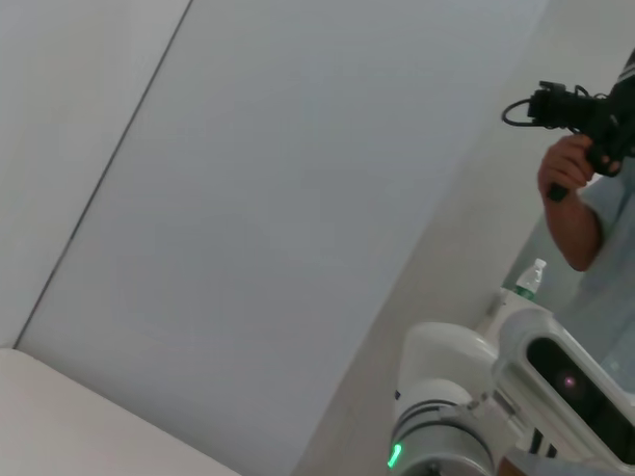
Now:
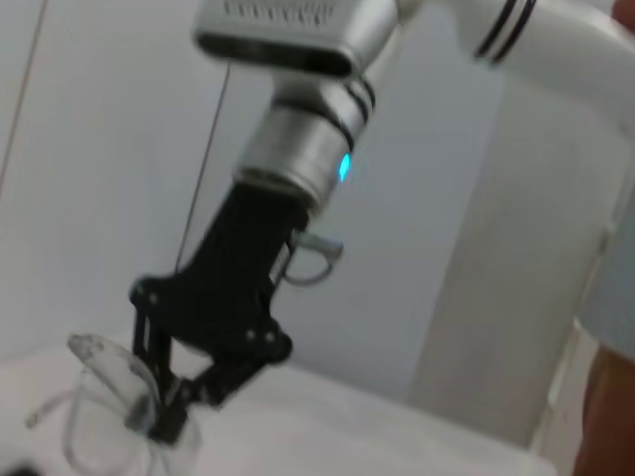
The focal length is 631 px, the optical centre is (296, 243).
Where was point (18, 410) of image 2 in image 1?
out of view
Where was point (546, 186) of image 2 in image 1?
[442, 258]
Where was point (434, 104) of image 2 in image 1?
[376, 183]
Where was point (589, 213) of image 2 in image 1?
[477, 292]
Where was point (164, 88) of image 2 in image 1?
[67, 99]
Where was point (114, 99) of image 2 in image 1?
out of view
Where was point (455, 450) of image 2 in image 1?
out of view
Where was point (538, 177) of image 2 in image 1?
[437, 247]
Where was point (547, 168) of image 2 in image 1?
[446, 241]
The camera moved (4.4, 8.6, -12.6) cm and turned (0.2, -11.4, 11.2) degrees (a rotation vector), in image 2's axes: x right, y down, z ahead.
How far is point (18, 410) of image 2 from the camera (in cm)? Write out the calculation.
Same point in image 1: out of view, so can't triangulate
Estimated depth ≈ 55.8 cm
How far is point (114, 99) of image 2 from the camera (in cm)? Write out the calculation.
Same point in image 1: out of view, so can't triangulate
Estimated depth ≈ 70.2 cm
